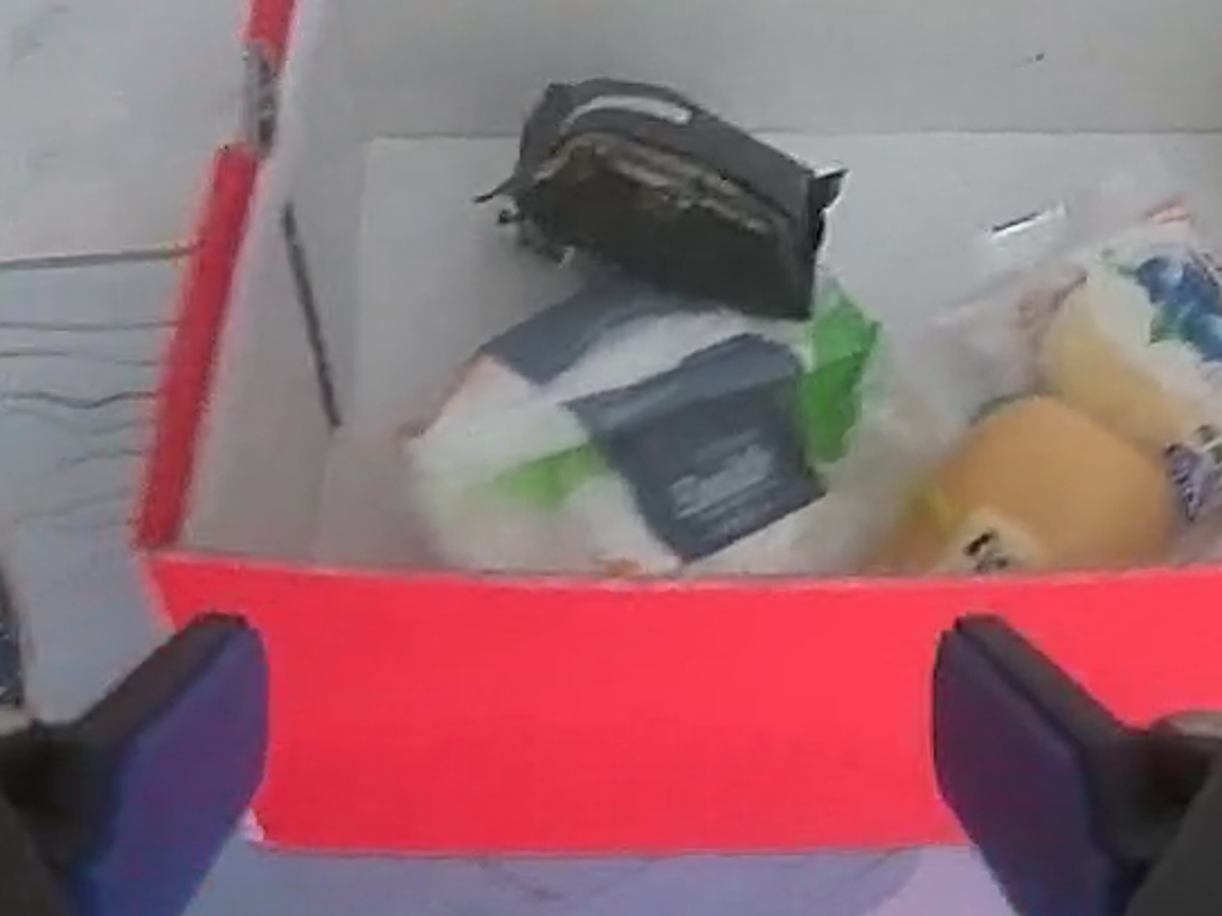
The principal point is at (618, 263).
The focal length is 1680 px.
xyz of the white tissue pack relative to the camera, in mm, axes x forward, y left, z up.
[320, -9, -37]
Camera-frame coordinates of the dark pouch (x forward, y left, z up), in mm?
[338, -13, 9]
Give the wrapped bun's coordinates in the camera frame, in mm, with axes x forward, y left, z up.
[329, -120, -18]
